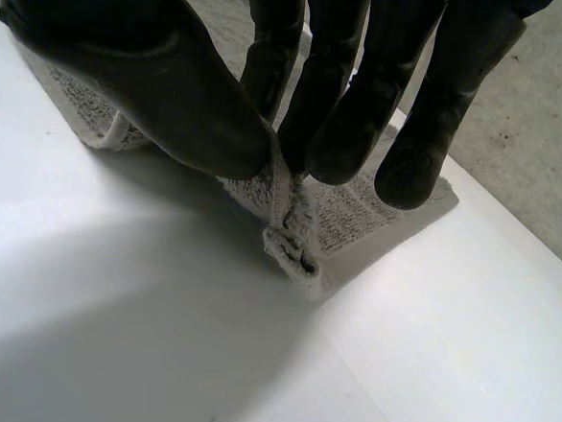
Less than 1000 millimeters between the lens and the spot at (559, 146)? Yes.
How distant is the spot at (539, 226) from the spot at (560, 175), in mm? 83
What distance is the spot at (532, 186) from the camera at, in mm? 569
